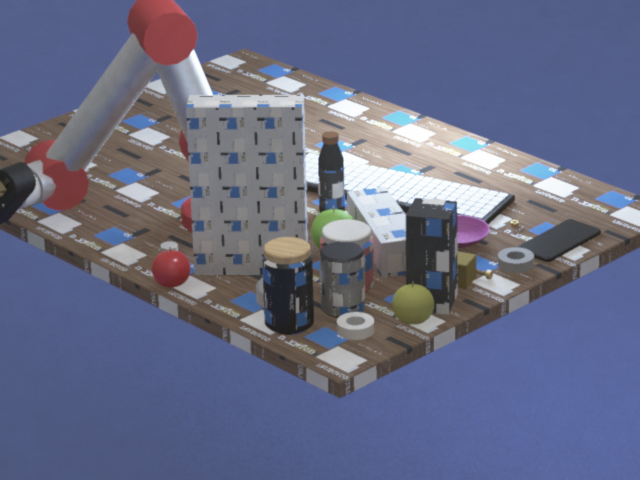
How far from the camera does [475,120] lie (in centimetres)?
697.6

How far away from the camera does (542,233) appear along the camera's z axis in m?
4.17

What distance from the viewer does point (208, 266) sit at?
13.333 feet

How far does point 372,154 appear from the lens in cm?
451.4

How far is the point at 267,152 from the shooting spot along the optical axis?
396.3cm

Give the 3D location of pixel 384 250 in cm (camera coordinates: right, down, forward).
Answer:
(11.0, 1.8, 402.4)

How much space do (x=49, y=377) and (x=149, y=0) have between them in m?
1.78

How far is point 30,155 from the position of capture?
4.28 m

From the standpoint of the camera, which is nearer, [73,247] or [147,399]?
[73,247]

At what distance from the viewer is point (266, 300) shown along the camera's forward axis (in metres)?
3.86

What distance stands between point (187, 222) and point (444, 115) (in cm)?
288.2

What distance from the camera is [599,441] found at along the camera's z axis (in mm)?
5321

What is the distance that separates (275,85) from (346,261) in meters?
1.04

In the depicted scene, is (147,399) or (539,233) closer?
(539,233)

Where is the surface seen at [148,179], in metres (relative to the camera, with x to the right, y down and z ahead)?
(-0.322, -0.114, 4.435)

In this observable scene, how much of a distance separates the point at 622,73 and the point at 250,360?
208.7 centimetres
